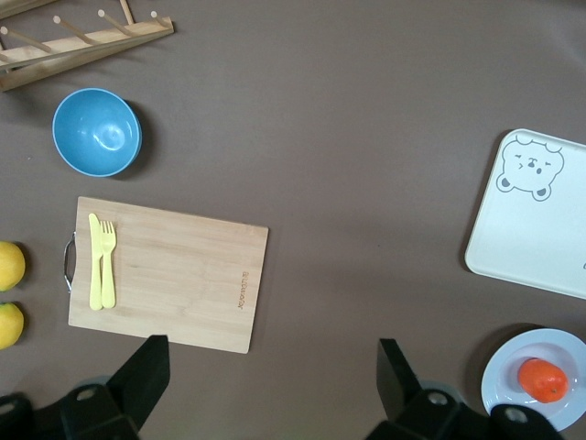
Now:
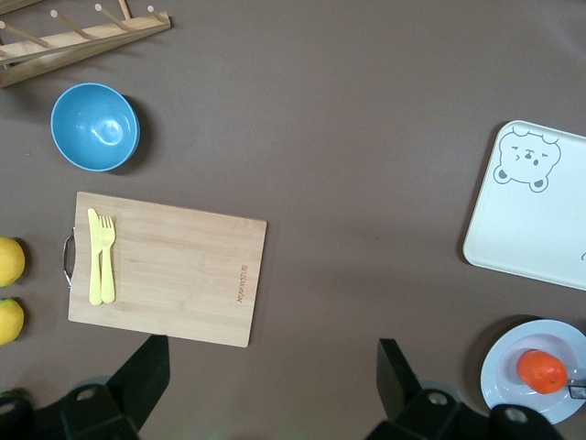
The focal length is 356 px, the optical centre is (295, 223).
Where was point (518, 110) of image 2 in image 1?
[522, 118]
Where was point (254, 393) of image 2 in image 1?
[254, 399]
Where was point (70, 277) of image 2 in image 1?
[70, 282]
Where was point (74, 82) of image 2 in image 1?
[76, 86]
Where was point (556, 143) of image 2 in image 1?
[559, 152]
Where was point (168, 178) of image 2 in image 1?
[170, 183]
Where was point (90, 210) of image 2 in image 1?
[91, 215]
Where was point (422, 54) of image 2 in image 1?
[426, 61]
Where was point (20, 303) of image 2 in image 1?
[20, 308]
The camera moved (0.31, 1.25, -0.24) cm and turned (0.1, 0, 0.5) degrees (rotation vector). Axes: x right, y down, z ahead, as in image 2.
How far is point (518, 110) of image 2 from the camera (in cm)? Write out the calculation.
Same point in image 1: (522, 118)
Lens distortion: small
With the camera's turn undone = (522, 118) rotated by (-0.1, 0, -0.5) degrees = (521, 117)
Shift in y = 117 - 110 = 7 px, too small to triangulate
Estimated depth ~ 62.1 cm
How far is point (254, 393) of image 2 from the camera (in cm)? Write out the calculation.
Same point in image 1: (254, 399)
Lens distortion: small
With the camera's turn undone = (254, 399) rotated by (-0.1, 0, -0.5) degrees = (256, 400)
Shift in y = 400 - 393 = 7 px, too small to triangulate
Estimated depth ~ 68.5 cm
